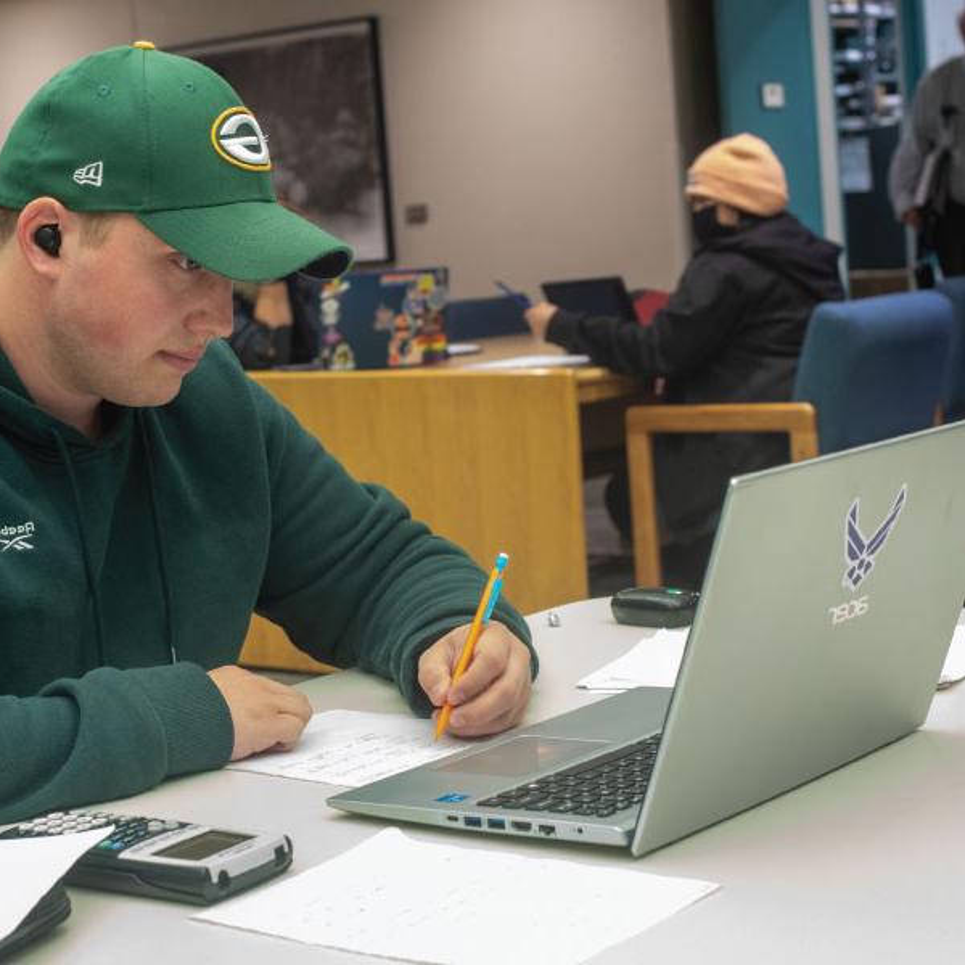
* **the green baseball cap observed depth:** 186 cm
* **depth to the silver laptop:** 155 cm
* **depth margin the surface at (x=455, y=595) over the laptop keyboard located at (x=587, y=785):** 40 cm
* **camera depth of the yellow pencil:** 189 cm
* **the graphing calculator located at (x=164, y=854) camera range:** 157 cm
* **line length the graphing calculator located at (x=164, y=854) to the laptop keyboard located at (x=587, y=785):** 26 cm
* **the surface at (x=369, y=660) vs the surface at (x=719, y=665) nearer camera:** the surface at (x=719, y=665)
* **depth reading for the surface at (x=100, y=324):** 192 cm
